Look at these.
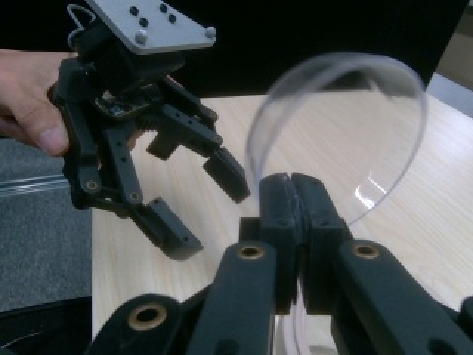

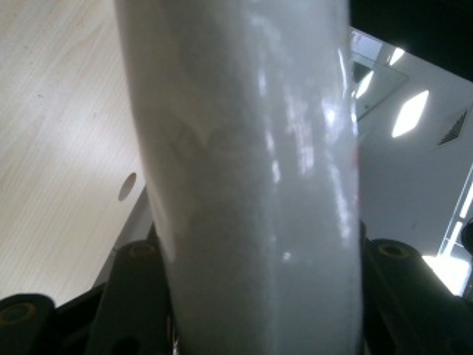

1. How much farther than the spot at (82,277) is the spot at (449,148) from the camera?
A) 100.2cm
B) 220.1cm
B
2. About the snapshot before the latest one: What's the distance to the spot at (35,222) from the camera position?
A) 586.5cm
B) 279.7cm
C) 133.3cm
C
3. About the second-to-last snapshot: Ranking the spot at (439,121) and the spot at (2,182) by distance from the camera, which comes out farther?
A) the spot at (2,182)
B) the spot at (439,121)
A
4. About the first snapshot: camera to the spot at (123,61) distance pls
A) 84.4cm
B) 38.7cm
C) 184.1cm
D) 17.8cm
D
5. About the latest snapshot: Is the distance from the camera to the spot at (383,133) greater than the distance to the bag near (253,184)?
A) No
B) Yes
B
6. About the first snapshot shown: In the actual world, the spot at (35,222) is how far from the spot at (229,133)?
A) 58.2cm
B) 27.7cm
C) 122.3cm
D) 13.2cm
C
